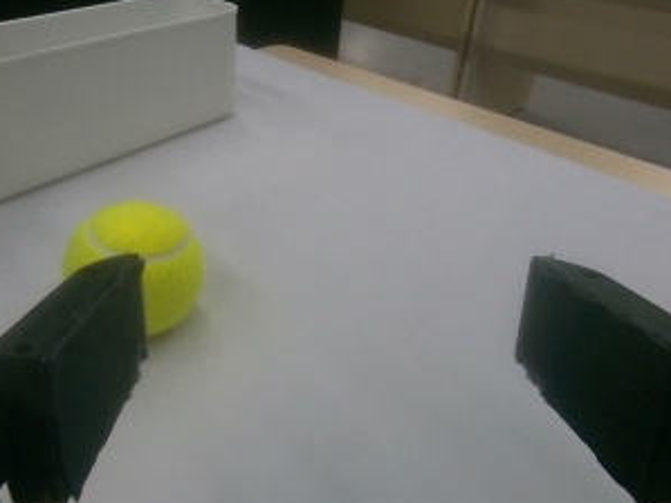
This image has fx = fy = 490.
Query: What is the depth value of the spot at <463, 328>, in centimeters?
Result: 27.3
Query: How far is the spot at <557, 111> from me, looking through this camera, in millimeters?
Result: 2223
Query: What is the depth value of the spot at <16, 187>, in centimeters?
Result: 32.8
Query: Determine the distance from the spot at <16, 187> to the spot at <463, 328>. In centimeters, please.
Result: 31.5
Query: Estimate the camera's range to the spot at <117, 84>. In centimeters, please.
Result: 35.1
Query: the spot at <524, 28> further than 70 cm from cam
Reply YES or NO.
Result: YES
